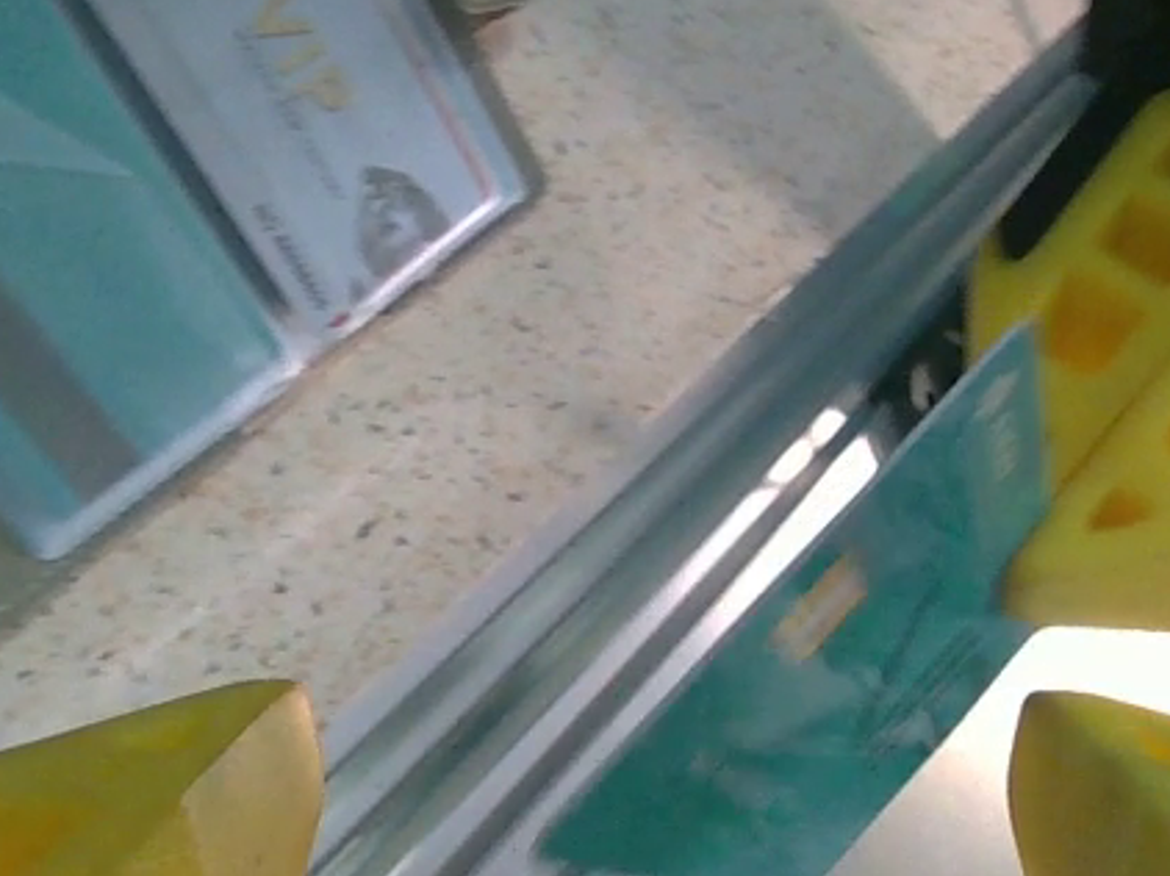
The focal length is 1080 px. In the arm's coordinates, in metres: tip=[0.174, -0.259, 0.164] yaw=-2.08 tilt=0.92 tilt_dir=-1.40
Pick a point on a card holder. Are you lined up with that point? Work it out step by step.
Card holder: pixel (120, 153)
Going straight down, the gripper lands at: (660, 744)
Error right in the image ≈ 0.001 m
Error up in the image ≈ 0.075 m
Image right, in the arm's axes = (cos(yaw), sin(yaw)) = (cos(-2.08), sin(-2.08)) = (-0.487, -0.873)
Image up, in the arm's axes = (-sin(yaw), cos(yaw)) = (0.873, -0.487)
Move = error right · image right + error up · image up = 0.001 · (-0.487, -0.873) + 0.075 · (0.873, -0.487) = (0.065, -0.037) m
New position = tip + move = (0.174, -0.259) + (0.065, -0.037) = (0.239, -0.296) m
Length of the move = √(0.065² + (-0.037)²) = 0.075 m
Lined up (within 0.02 m)? 0.075 ≥ 0.02, so no
